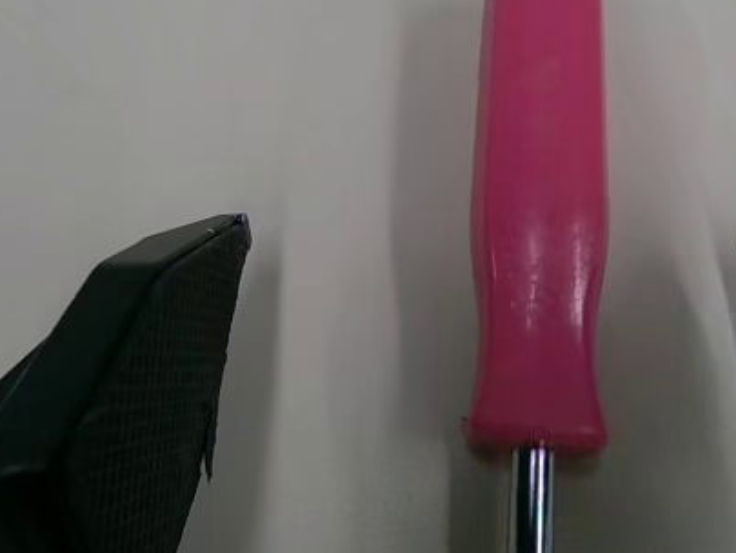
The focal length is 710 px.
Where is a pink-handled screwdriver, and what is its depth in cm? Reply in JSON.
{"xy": [540, 202], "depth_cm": 9.7}
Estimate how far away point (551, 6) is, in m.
0.109
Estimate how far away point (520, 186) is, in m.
0.098
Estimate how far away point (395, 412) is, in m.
0.099
